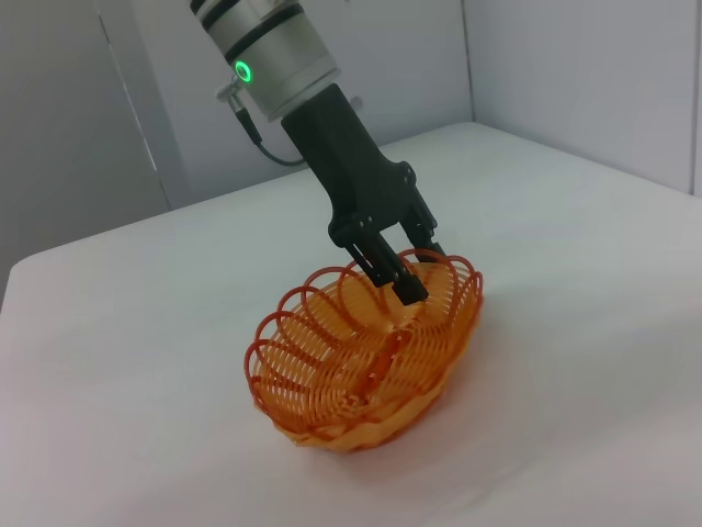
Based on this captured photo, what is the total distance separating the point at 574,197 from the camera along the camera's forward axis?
0.616m

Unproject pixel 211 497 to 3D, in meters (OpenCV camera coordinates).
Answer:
(-0.081, 0.127, 0.366)

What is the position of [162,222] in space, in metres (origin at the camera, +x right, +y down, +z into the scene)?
(-0.229, -0.050, 0.781)

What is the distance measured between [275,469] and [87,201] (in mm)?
700

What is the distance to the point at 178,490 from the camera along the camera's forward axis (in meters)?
0.377

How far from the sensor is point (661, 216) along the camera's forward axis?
54.8cm

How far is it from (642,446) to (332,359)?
191 millimetres

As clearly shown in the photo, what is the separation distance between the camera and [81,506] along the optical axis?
1.249 feet

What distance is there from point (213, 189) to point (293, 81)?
500 millimetres

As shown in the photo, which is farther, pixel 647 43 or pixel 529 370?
pixel 647 43

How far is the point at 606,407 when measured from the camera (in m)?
0.366

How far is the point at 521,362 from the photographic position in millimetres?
414

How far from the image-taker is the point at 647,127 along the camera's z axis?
0.601 meters

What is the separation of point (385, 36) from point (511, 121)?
186 mm

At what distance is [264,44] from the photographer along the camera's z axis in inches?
14.19

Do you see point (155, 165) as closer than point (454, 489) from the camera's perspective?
No
